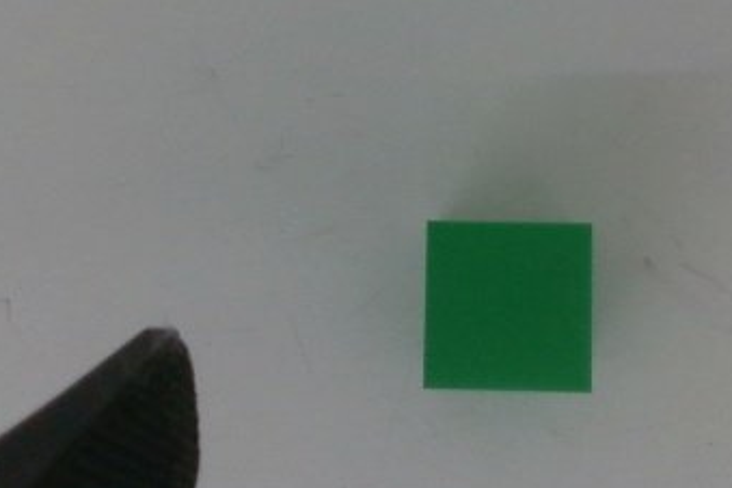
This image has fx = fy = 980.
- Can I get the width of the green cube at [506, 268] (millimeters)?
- approx. 48 millimeters
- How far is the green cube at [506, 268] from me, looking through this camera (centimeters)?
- approx. 28.6 centimeters
